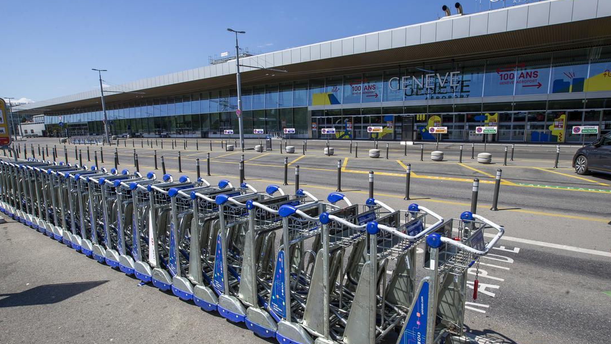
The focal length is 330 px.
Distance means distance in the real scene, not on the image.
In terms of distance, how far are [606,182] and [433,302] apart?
45.5 ft

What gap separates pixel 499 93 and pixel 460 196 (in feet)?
80.4

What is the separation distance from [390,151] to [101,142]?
40836 millimetres

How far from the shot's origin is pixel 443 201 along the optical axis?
954 cm

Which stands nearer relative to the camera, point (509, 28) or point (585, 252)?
point (585, 252)

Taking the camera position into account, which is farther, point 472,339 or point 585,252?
point 585,252

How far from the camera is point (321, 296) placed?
10.2 feet

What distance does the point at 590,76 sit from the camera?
26.4 metres

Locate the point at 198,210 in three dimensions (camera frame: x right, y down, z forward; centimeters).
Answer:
(-137, 49, 424)

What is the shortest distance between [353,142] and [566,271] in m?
30.1

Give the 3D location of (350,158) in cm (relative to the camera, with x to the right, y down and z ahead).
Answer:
(294, -94, 2163)

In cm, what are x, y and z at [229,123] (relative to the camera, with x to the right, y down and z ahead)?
(-1159, -741, 4967)

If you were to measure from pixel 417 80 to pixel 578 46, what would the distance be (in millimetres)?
12863

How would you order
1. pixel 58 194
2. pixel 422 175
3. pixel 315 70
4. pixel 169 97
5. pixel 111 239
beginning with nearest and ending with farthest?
pixel 111 239 < pixel 58 194 < pixel 422 175 < pixel 315 70 < pixel 169 97

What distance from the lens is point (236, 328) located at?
12.3 ft

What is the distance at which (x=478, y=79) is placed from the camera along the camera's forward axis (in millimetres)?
30496

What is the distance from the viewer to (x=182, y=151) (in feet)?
95.4

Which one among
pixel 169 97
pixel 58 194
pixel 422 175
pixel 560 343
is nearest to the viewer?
pixel 560 343

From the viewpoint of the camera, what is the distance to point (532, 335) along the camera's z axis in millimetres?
3593

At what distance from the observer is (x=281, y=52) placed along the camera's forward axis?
34.7 meters

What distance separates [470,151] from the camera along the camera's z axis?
2557cm

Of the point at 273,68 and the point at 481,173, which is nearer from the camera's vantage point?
the point at 481,173

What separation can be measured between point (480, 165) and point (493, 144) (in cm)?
1357
